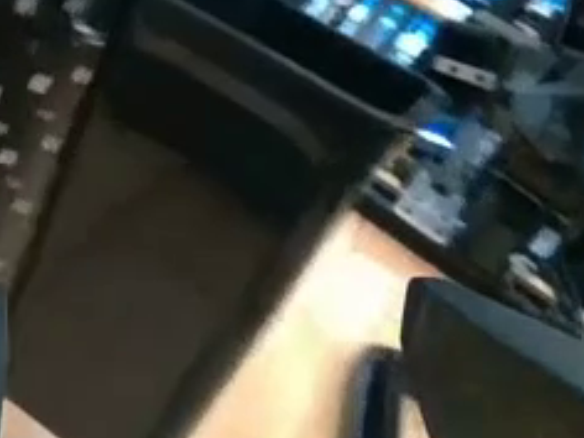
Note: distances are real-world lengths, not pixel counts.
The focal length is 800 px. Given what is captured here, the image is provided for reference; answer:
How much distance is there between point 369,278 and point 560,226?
0.660 feet

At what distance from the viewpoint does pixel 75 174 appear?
0.687ft

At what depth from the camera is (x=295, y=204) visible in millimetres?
198

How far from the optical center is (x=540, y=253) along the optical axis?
77.1 cm

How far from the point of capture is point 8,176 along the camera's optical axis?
217 mm

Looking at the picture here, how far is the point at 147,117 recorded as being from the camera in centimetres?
19.7

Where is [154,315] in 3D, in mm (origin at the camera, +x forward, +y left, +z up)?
(220, 38, -27)

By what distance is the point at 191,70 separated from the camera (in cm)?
19.0

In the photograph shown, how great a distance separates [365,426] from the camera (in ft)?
1.382

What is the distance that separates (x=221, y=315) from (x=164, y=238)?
0.026 metres

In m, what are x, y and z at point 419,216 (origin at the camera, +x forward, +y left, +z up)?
(0.739, -0.106, 0.003)

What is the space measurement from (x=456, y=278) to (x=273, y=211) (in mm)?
542

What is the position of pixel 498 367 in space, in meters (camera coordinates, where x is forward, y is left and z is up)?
(0.089, -0.020, -0.015)

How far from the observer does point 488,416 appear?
91 mm

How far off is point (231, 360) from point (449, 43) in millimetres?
420

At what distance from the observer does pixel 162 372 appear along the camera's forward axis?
0.228 metres

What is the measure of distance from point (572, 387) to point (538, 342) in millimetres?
11

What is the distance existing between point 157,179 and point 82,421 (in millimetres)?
88
